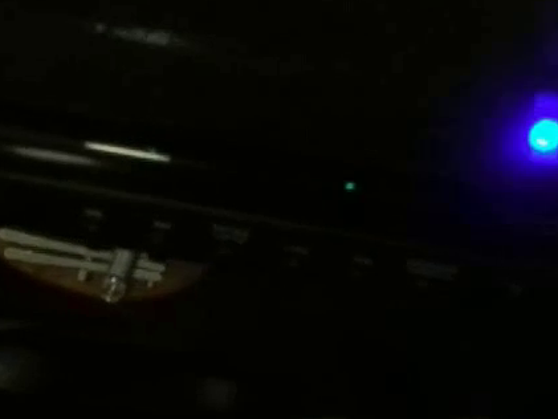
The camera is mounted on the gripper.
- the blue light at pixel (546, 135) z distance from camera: 196 mm.
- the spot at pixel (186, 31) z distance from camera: 192 mm.
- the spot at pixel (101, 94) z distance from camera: 185 mm.
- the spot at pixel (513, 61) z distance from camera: 201 mm.
